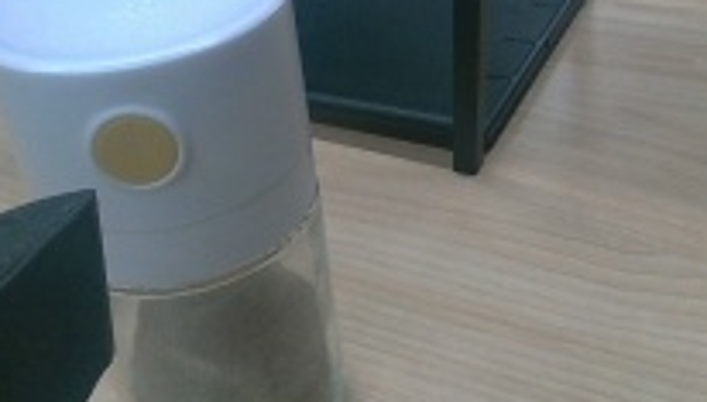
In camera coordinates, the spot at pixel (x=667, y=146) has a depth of 32 centimeters.
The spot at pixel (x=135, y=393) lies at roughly 19 centimeters from the camera.
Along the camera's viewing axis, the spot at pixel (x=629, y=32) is 42 centimeters out.
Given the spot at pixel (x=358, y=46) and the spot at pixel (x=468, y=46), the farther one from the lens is the spot at pixel (x=358, y=46).
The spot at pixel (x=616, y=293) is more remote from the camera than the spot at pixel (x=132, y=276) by 9 centimeters.
